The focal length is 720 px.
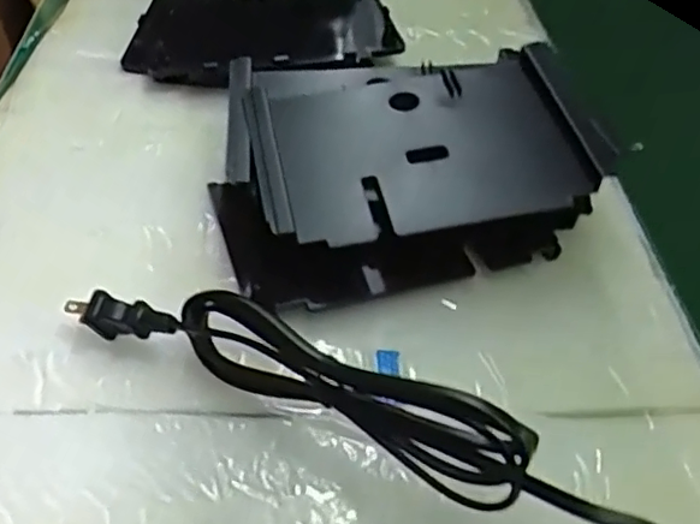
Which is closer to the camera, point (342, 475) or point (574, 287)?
point (342, 475)

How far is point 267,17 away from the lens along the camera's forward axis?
61.4cm

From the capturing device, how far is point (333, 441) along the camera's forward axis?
0.33 m

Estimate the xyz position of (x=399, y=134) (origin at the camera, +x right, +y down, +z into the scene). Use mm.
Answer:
(29, -74, 415)

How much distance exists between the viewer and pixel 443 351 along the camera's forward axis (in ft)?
1.24

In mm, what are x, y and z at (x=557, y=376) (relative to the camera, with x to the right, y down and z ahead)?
(105, 58, 364)

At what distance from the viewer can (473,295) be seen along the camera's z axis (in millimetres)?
397

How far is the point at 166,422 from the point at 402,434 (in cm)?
11.4

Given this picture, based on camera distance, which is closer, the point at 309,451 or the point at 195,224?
the point at 309,451

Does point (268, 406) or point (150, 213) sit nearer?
point (268, 406)

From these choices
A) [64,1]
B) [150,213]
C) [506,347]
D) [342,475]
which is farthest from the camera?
[64,1]

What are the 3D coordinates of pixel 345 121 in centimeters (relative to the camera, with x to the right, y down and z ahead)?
(-0.3, -8.5, 43.6)

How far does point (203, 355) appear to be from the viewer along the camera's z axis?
0.34m

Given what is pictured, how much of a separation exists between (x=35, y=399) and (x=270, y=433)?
11.0 centimetres

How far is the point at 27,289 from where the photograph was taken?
391mm

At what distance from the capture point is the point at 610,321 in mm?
395

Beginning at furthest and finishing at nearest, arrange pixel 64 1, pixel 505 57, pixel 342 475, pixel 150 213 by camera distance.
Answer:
pixel 64 1 > pixel 505 57 > pixel 150 213 > pixel 342 475

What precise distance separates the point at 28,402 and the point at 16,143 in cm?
22.2

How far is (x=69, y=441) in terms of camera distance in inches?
12.96

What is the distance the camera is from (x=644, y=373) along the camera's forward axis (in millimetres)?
366

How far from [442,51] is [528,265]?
264 mm

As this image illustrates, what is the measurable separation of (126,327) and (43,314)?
0.06 meters

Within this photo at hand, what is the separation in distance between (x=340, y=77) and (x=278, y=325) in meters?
0.20
